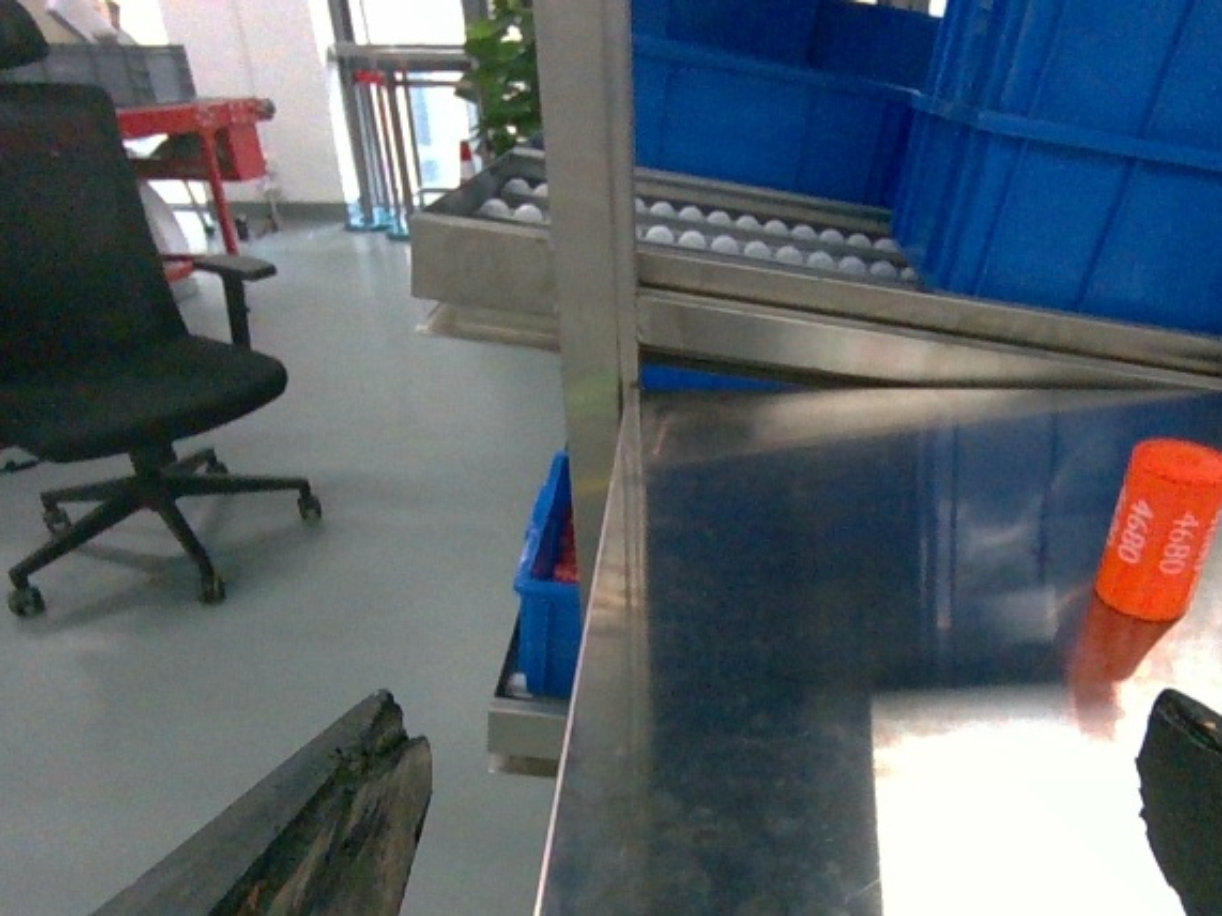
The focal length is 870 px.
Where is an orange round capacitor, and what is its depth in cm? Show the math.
Position in the image: (1178, 486)
Edges: (1134, 614), (1191, 443)
Apparent size = √((1191 − 1134)² + (614 − 443)²) = 180 px
Real size ≈ 9.0 cm
Distance = focal length × real size ÷ apparent size = 870 × 9.0 ÷ 180 = 43.5 cm
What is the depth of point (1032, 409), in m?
0.701
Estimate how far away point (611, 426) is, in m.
0.747
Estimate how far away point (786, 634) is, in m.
0.433
